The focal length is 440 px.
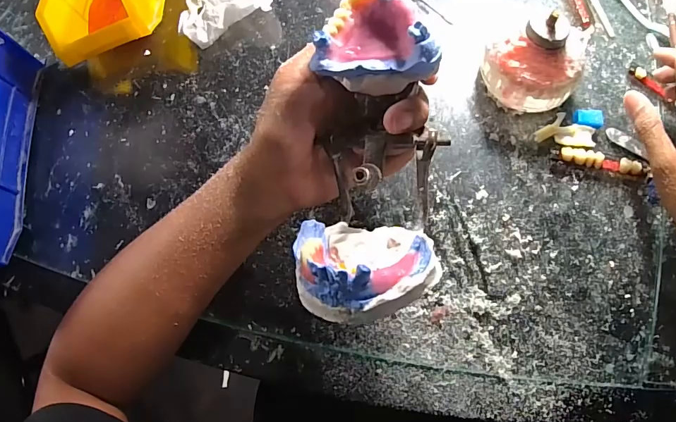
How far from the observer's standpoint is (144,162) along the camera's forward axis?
331 mm

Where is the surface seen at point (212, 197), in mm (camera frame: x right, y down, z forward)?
(-74, -9, 250)

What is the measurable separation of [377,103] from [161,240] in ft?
0.492

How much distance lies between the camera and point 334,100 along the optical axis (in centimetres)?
24.6

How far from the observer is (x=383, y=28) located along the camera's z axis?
219mm

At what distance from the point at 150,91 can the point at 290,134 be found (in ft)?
0.638

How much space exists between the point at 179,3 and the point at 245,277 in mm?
271

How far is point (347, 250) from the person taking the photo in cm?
21.2

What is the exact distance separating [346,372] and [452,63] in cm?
24.2

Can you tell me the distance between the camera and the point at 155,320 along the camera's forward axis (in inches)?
9.76

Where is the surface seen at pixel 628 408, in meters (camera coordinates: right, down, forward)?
(0.208, 0.146, 0.241)

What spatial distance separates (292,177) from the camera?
244 millimetres

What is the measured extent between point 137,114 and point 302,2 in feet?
0.558

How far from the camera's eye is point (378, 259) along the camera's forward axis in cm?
20.4

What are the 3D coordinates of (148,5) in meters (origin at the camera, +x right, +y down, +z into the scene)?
(-0.182, -0.188, 0.343)

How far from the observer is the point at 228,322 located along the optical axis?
29.6 cm

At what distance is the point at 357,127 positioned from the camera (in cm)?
23.8

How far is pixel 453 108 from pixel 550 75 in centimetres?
7.8
